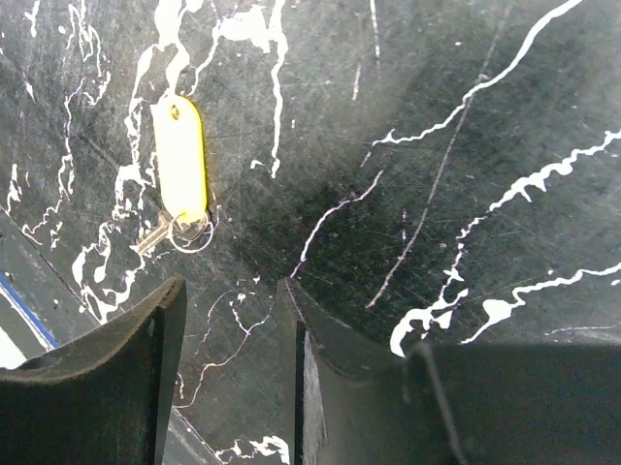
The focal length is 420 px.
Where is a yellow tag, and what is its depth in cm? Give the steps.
Position in the image: (177, 121)
Edge pixels: (174, 95), (187, 223)
Size in pixels = sqrt((187 - 174)^2 + (223 - 95)^2) = 129 px
True size: about 5.0 cm
Distance from the camera = focal length * true size / size in pixels = 420 * 5.0 / 129 = 16.3 cm
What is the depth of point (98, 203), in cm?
20.8
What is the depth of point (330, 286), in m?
0.149
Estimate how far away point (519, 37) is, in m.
0.095
